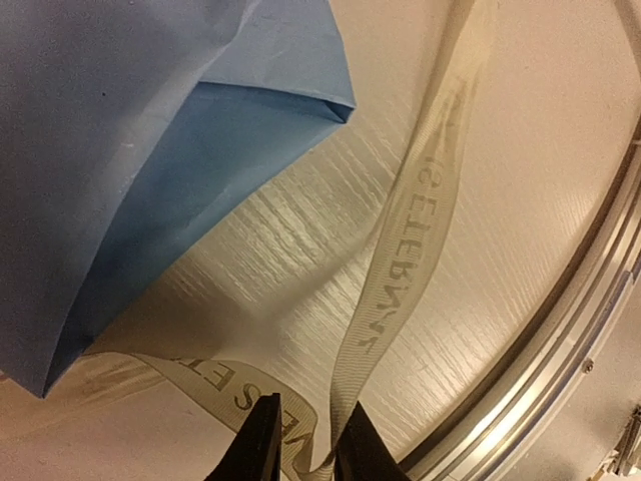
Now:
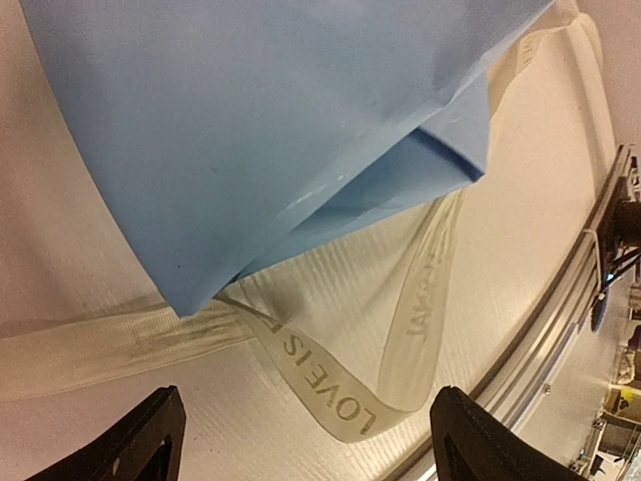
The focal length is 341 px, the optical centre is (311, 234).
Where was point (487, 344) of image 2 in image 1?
[485, 339]
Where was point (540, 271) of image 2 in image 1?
[570, 216]
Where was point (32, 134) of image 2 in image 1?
out of view
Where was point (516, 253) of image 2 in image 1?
[523, 202]
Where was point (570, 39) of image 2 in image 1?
out of view
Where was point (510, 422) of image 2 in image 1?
[534, 415]
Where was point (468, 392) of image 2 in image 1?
[461, 400]
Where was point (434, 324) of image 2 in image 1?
[372, 342]
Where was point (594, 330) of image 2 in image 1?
out of view
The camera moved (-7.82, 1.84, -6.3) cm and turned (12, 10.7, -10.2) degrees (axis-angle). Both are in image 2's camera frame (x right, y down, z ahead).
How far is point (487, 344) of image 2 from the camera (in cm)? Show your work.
Match in image 1: (485, 339)
Lens distortion: too large to triangulate
Depth by eye ~ 21.1 cm
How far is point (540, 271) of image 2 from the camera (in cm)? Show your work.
Match in image 1: (570, 216)
Lens distortion: too large to triangulate
Depth by eye ~ 24.6 cm
